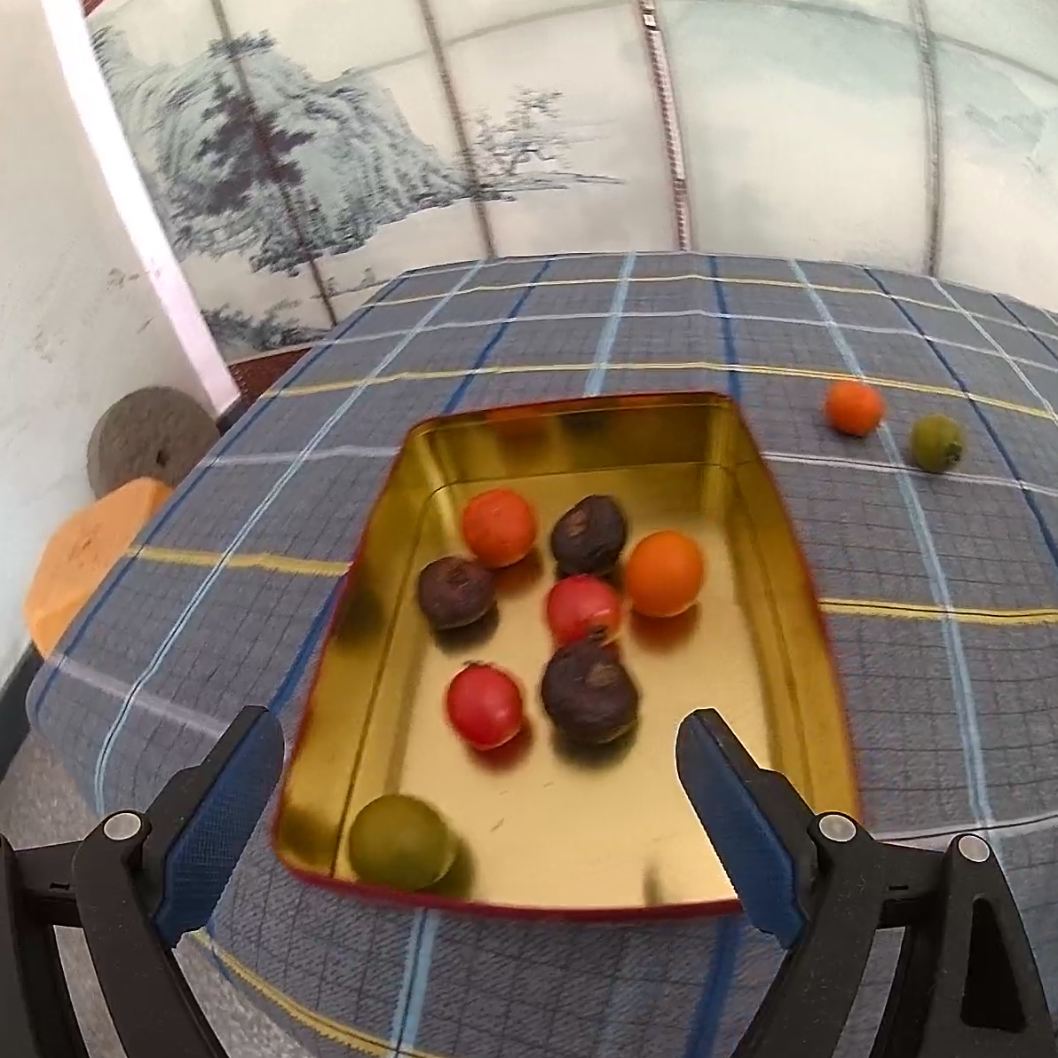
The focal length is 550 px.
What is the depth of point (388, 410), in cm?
41.7
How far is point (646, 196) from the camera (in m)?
0.806
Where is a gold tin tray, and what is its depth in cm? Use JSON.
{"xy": [556, 831], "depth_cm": 17.8}
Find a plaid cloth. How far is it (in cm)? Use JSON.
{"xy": [457, 1007], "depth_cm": 14.4}
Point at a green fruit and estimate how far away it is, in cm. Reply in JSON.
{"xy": [403, 843], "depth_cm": 15.5}
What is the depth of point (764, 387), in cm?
33.6
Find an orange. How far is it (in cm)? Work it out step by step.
Pixel: (664, 571)
Edge pixels: (663, 531), (663, 617)
Span in pixels = 617 - 531 = 86 px
True span ≈ 3.6 cm
Distance from the camera = focal length * true span / span in pixels = 550 * 3.6 / 86 = 23.0 cm
